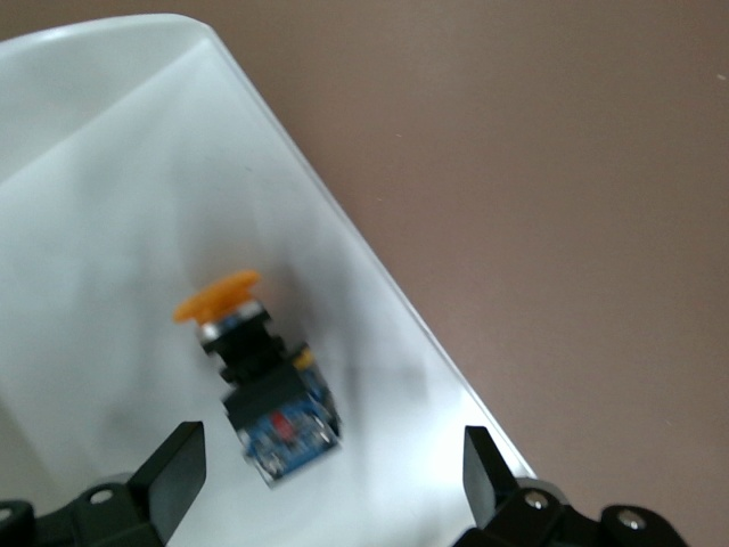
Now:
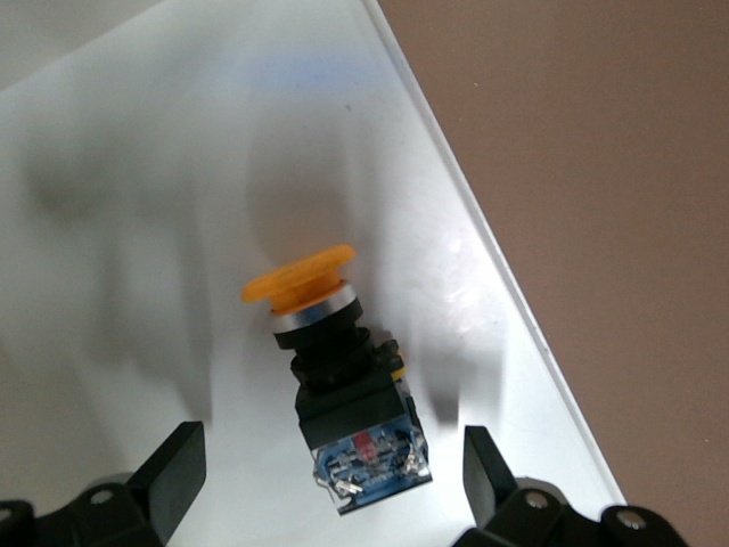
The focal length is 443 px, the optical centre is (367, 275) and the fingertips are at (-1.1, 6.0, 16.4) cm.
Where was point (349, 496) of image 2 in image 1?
[276, 471]
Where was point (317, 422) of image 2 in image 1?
[242, 411]
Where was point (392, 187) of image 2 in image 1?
[289, 223]
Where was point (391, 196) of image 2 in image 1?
[290, 231]
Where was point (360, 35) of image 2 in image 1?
[250, 116]
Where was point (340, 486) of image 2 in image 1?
[267, 463]
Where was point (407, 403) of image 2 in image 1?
[309, 387]
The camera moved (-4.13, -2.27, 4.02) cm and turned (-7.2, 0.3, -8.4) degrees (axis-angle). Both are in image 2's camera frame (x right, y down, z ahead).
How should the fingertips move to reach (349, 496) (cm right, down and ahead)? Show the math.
Same point in image 1: (276, 471)
Lens distortion: small
Without the rotation = (276, 471) rotated by (7.2, -0.3, 8.4) degrees = (255, 393)
Disparity in y = 393 − 496 = -103 px
Pixels from centre = 393 − 275 = 118 px
Depth = (focal length × move down − pixels from centre × move ahead) ÷ disparity = (443 × (-2.27) − 118 × 4.02) ÷ (-103) = (-1005.61 − 474.36) ÷ (-103) = -1479.97 ÷ (-103) = 14.4 cm
Right of the camera = (x − centre x) × depth ÷ focal length = (349 − 367) × 14.4 ÷ 443 = -0.6 cm
Down from the camera = (y − centre y) × depth ÷ focal length = (496 − 275) × 14.4 ÷ 443 = 7.2 cm
Offset = (right, down, depth) − fingertips = (-0.6, 7.2, 14.4) − (-1.1, 6.0, 16.4) = (0.5, 1.2, -2.0) cm
If I closed now, would that point be between the fingertips? maybe
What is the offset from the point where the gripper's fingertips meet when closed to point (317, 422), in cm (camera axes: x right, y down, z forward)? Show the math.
Same point in image 1: (242, 411)
Lens distortion: small
Without the rotation = (242, 411) rotated by (7.2, -0.3, 8.4) degrees = (229, 333)
Disparity in y = 333 − 422 = -89 px
Pixels from centre = 333 − 275 = 58 px
Depth = (focal length × move down − pixels from centre × move ahead) ÷ disparity = (443 × (-2.27) − 58 × 4.02) ÷ (-89) = (-1005.61 − 233.16) ÷ (-89) = -1238.77 ÷ (-89) = 13.9 cm
Right of the camera = (x − centre x) × depth ÷ focal length = (317 − 367) × 13.9 ÷ 443 = -1.6 cm
Down from the camera = (y − centre y) × depth ÷ focal length = (422 − 275) × 13.9 ÷ 443 = 4.6 cm
Offset = (right, down, depth) − fingertips = (-1.6, 4.6, 13.9) − (-1.1, 6.0, 16.4) = (-0.5, -1.4, -2.5) cm
If I closed now, would that point be between the fingertips? maybe
